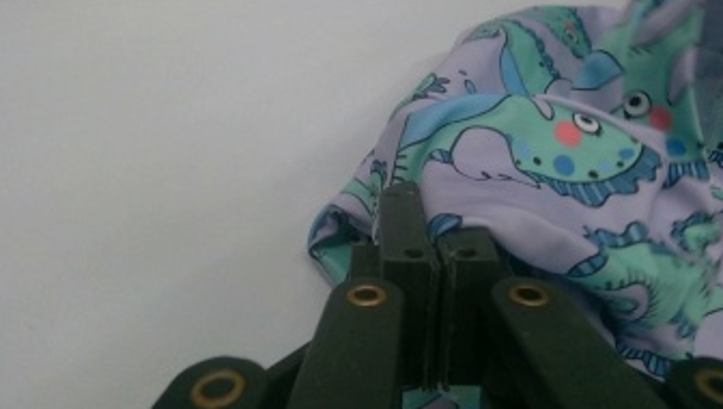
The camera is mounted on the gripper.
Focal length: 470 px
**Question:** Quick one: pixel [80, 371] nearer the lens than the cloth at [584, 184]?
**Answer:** no

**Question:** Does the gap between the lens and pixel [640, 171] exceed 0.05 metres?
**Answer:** yes

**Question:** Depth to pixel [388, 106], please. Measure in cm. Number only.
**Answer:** 22.0

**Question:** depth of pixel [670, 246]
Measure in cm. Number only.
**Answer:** 10.2

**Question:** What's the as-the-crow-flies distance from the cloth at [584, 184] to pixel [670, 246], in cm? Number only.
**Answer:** 2.3

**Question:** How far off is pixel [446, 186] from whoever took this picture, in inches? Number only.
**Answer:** 3.9

